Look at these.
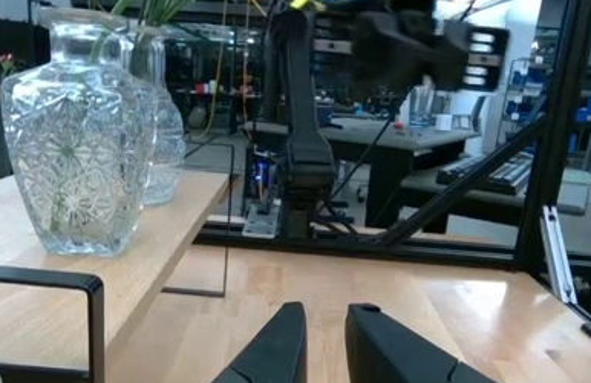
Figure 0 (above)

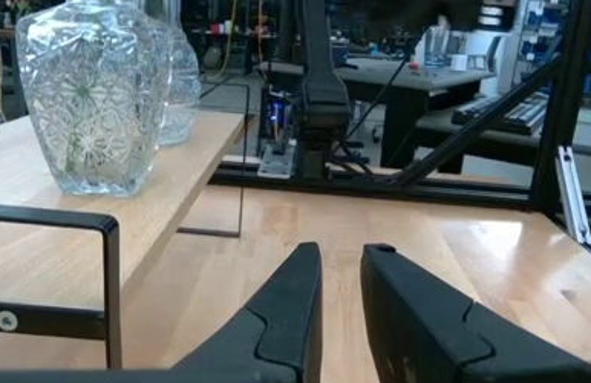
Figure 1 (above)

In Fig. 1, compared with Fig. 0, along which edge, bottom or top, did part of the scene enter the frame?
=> bottom
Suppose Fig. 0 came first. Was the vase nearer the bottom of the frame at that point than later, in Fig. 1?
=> yes
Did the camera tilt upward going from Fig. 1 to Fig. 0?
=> yes
